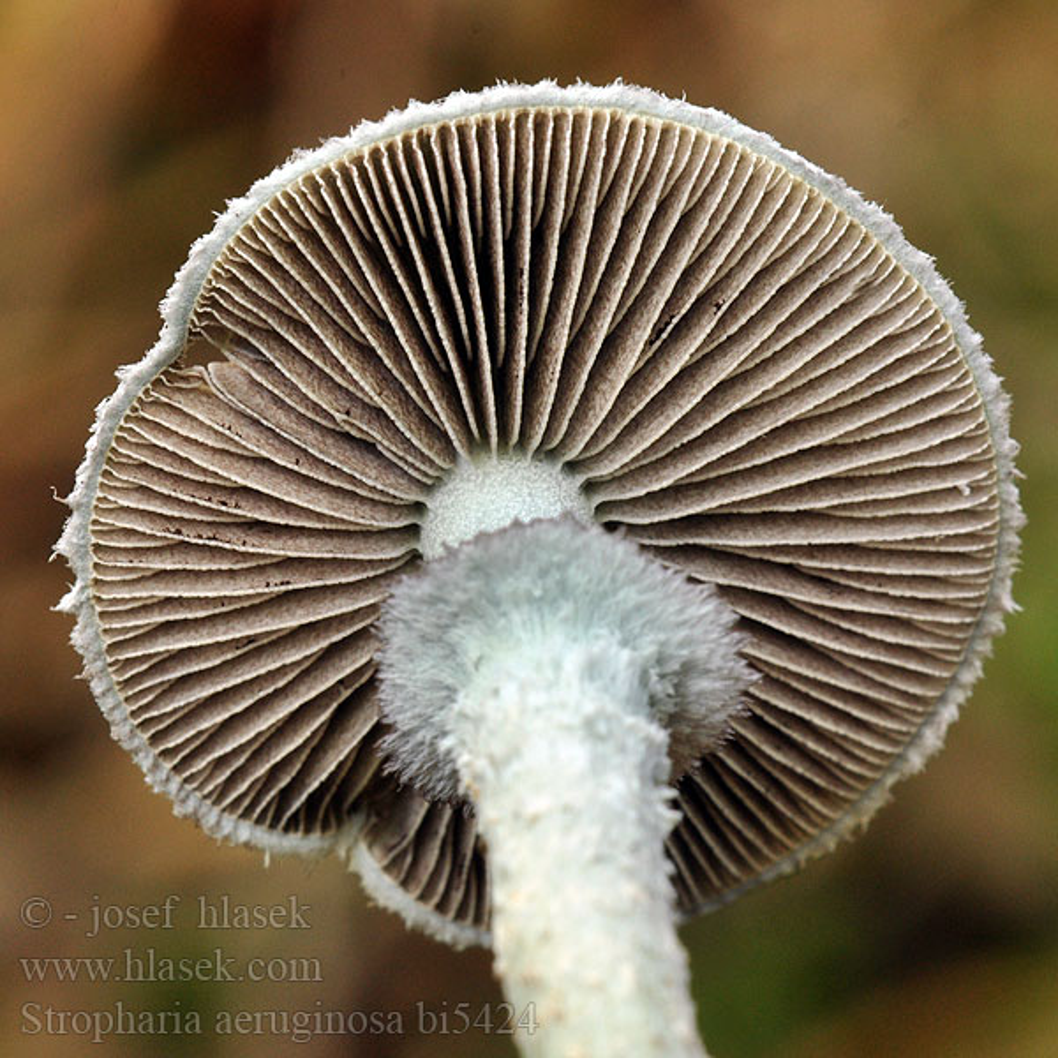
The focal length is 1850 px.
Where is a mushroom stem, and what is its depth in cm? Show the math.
Location: (579, 847)
Endpoints: (543, 639), (614, 1055)
Size in pixels = √((614 − 543)² + (1055 − 639)²) = 422 px
Real size ≈ 1.9 cm
Depth = focal length × real size / size in pixels = 1850 × 1.9 / 422 = 8.3 cm
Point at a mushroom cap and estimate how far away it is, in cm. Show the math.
Location: (573, 365)
Endpoints: (73, 521), (1004, 415)
Size in pixels = √((1004 − 73)² + (521 − 415)²) = 937 px
Real size ≈ 4.9 cm
Depth = focal length × real size / size in pixels = 1850 × 4.9 / 937 = 9.7 cm
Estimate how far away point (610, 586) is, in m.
0.09
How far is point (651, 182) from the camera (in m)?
0.09
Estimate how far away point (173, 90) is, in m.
0.14
